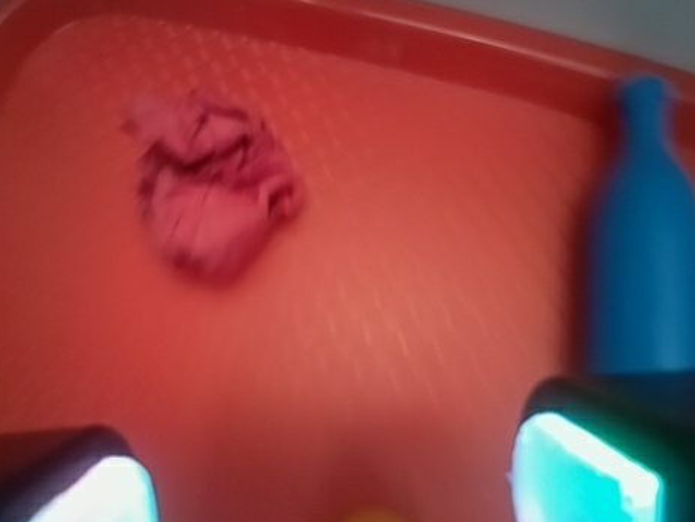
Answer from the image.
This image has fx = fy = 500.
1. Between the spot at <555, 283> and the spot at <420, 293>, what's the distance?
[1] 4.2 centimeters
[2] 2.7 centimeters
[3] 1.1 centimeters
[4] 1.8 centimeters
[1] 4.2 centimeters
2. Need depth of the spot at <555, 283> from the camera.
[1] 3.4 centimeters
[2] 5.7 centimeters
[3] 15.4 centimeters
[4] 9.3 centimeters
[3] 15.4 centimeters
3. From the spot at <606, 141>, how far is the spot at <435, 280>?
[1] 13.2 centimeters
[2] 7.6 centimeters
[2] 7.6 centimeters
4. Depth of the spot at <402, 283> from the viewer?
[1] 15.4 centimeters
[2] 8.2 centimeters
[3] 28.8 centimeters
[1] 15.4 centimeters
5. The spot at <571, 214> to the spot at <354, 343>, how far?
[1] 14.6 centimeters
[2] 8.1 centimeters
[2] 8.1 centimeters
